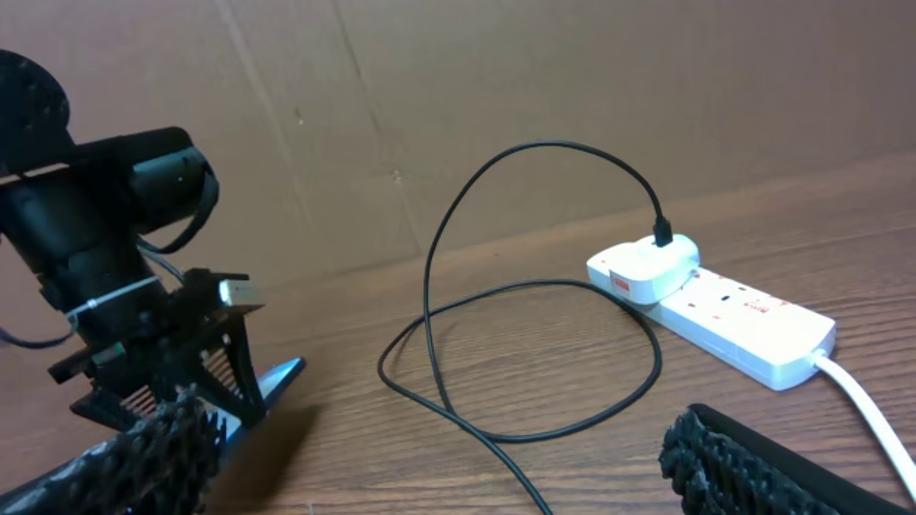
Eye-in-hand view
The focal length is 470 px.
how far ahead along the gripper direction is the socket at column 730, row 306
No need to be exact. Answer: 0.22 m.
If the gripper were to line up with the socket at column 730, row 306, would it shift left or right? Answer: Right.
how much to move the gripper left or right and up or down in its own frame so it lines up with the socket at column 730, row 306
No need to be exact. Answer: Right: 0.20 m and down: 0.10 m.
